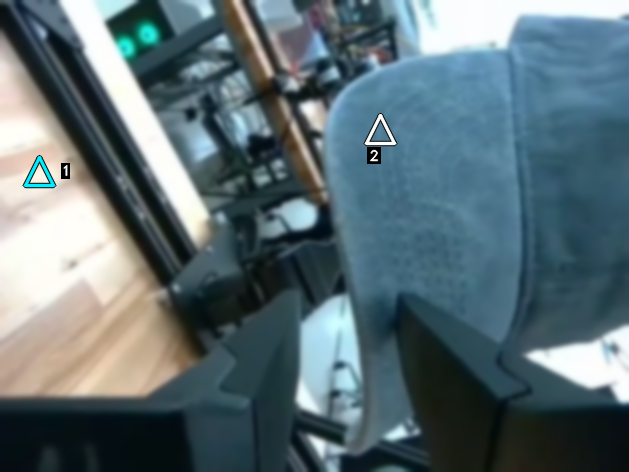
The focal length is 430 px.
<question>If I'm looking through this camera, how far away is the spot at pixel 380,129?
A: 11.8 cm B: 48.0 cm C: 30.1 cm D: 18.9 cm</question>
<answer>A</answer>
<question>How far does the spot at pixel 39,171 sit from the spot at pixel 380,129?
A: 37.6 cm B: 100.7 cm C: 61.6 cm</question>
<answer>A</answer>
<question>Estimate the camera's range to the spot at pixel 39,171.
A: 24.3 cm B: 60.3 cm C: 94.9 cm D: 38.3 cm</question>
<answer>D</answer>
